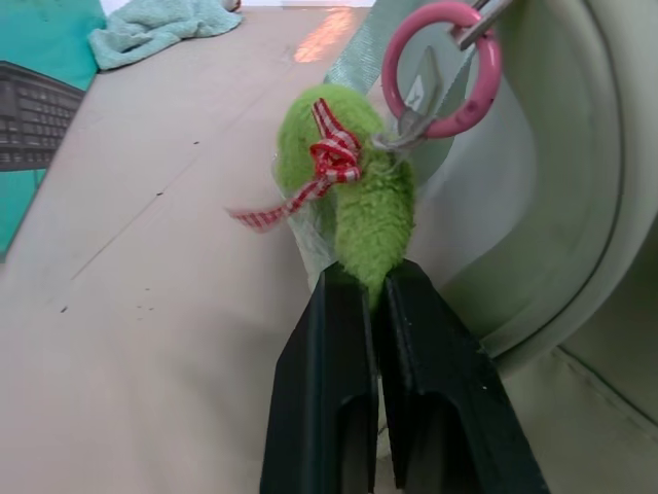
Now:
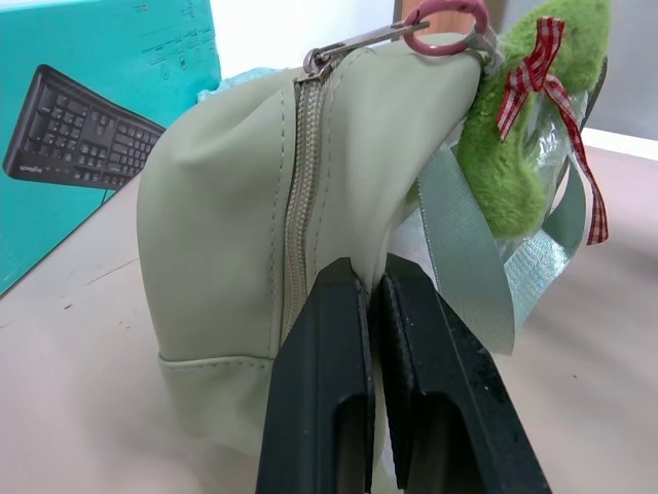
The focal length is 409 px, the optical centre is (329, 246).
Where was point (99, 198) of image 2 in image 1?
[31, 181]
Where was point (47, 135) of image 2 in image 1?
out of view
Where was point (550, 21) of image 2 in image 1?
moved
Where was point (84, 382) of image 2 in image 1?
[135, 381]
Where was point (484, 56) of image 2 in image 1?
moved
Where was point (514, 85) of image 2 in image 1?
moved
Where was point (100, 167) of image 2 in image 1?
[16, 143]
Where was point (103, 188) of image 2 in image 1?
[31, 169]
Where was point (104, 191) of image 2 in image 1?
[33, 172]
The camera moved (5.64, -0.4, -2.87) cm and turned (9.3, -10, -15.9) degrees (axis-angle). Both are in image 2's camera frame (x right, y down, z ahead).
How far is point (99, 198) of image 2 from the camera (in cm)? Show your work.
In image 1: (31, 181)
Lens distortion: small
Without the rotation = (31, 181) rotated by (-9.3, 10, 15.9) degrees = (150, 190)
Disparity in x = 150 - 99 = 51 px
Pixels from centre = 150 - 329 = -179 px
Depth = (focal length · move right - pixels from centre · move ahead) / disparity = (409 · 5.64 - (-179) · (-2.87)) / 51 = (2306.76 - 513.73) / 51 = 1793.03 / 51 = 35.2 cm
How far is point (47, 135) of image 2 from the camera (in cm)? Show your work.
In image 1: out of view, so can't triangulate
Estimated depth ≈ 30.0 cm
